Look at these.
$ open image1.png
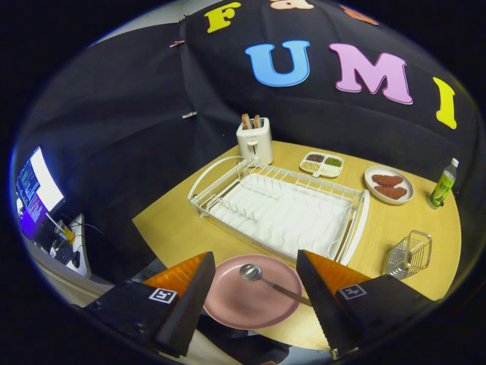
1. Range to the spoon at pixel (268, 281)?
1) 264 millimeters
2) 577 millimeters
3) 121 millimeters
1
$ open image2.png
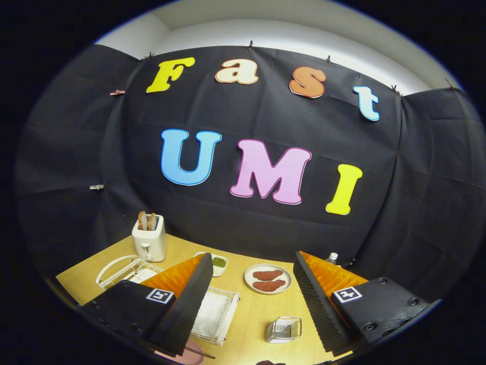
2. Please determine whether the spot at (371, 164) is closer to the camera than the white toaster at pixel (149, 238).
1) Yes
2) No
2
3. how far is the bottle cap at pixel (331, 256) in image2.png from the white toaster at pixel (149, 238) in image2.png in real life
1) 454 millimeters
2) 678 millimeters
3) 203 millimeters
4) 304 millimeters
2
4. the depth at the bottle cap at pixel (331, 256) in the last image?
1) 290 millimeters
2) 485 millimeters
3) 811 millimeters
2
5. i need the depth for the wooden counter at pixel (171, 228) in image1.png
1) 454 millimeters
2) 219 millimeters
1
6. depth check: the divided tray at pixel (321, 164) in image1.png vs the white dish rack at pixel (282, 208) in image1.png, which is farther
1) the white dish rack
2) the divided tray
2
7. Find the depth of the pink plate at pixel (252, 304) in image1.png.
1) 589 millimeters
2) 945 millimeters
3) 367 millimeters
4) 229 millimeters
4
